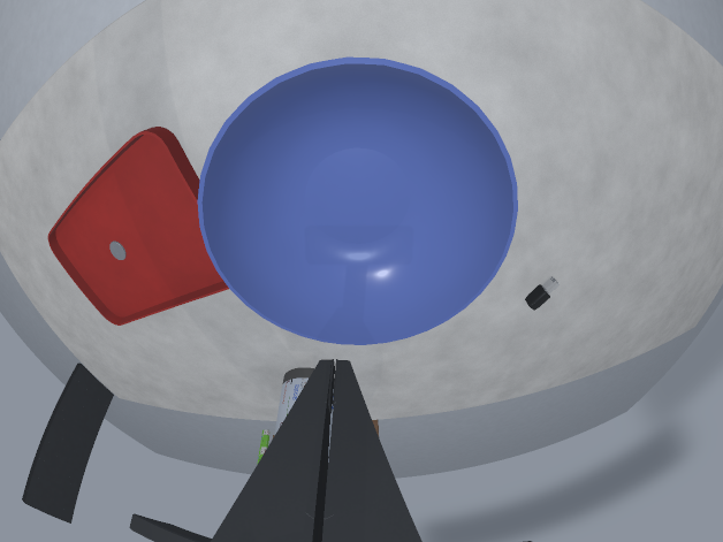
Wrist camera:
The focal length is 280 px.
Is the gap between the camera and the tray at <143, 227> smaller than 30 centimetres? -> yes
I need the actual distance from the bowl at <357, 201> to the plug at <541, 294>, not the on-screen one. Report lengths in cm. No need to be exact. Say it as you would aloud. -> twenty centimetres
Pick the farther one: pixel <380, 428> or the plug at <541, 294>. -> pixel <380, 428>
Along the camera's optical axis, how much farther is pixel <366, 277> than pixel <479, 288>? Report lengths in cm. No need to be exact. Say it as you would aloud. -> five centimetres
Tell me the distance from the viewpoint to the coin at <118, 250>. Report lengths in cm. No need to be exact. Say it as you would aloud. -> twenty-one centimetres
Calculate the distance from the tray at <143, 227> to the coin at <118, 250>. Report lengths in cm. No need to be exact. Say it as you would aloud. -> five centimetres
